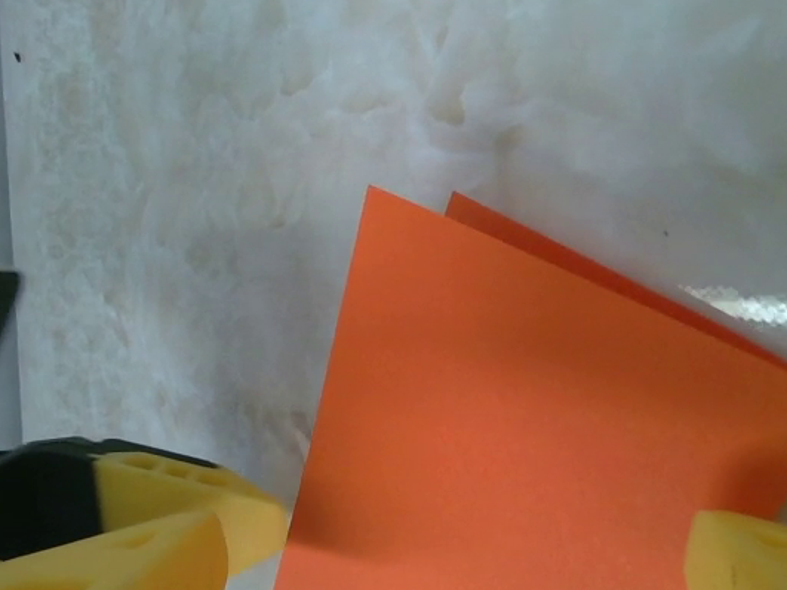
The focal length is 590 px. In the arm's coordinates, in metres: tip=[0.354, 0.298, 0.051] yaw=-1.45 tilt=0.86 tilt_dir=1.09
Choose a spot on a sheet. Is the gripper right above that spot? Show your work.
Sheet: pixel (543, 461)
Spot straight below the gripper: (556, 499)
Offset right in the picture ≈ -0.002 m
Offset up in the picture ≈ 0.007 m
Picture right, in the arm's axes = (cos(yaw), sin(yaw)) = (cos(-1.45), sin(-1.45)) = (0.121, -0.993)
Picture up, in the arm's axes = (-sin(yaw), cos(yaw)) = (0.993, 0.121)
Move = offset right · picture right + offset up · picture up = -0.002 · (0.121, -0.993) + 0.007 · (0.993, 0.121) = (0.007, 0.003) m
New position = tip + move = (0.354, 0.298) + (0.007, 0.003) = (0.361, 0.301) m
Distance to move = √(0.007² + 0.003²) = 0.008 m
Lined up (within 0.02 m)? 0.008 < 0.02, so yes
